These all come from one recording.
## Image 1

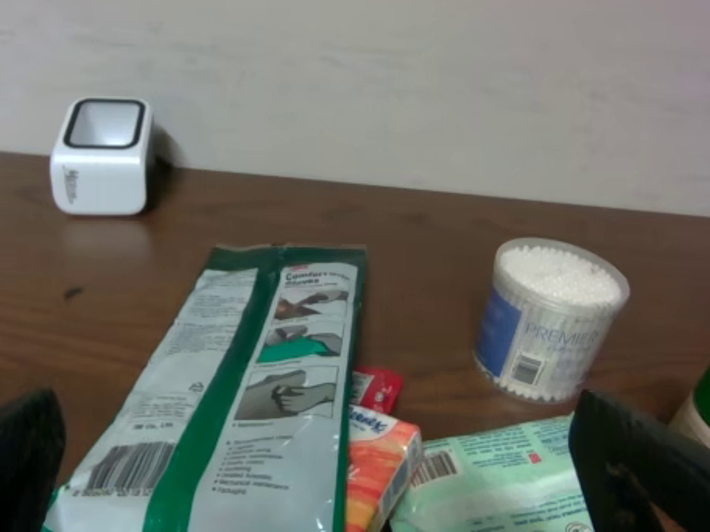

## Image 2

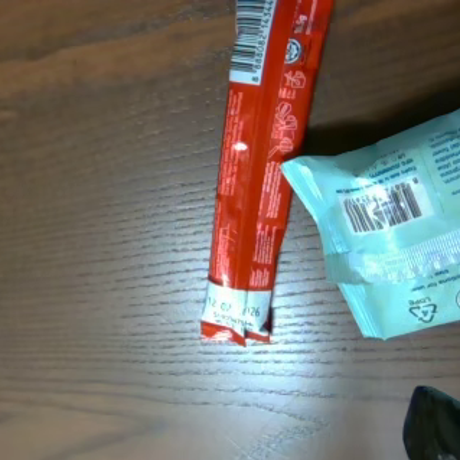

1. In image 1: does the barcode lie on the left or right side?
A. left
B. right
A.
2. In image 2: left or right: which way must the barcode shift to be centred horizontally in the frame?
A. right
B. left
B.
